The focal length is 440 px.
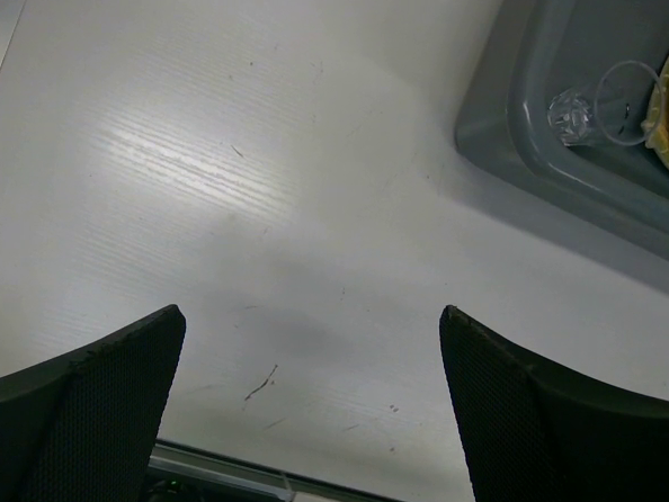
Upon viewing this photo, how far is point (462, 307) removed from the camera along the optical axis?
0.408m

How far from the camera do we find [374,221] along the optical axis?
0.382 meters

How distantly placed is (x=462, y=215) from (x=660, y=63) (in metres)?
0.249

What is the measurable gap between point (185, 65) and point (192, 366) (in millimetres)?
238

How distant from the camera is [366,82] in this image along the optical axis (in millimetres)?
371

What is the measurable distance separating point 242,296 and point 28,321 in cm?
16.2

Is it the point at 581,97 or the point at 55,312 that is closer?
the point at 55,312

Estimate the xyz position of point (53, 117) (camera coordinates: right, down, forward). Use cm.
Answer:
(-20.7, -9.8, 32.2)

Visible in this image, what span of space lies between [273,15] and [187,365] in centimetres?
28.9

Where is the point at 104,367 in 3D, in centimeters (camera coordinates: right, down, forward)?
(-5.0, 2.6, 9.5)

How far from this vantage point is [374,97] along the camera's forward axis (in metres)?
0.373

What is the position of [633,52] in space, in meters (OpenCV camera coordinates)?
(0.282, -0.187, 0.423)

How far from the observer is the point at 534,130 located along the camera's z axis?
248 mm

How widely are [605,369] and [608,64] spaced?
298 millimetres

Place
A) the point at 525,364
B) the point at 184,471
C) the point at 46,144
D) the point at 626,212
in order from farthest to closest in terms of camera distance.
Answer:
the point at 184,471, the point at 46,144, the point at 626,212, the point at 525,364

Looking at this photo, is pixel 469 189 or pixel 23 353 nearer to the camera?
pixel 23 353

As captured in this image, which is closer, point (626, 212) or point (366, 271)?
point (626, 212)

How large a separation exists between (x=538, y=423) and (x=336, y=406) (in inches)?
13.06

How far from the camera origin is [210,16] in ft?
1.116

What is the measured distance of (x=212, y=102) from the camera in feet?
1.133

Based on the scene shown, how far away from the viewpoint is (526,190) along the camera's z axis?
400mm

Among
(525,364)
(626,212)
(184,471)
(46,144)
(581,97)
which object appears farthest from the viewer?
(581,97)

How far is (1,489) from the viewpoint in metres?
0.065
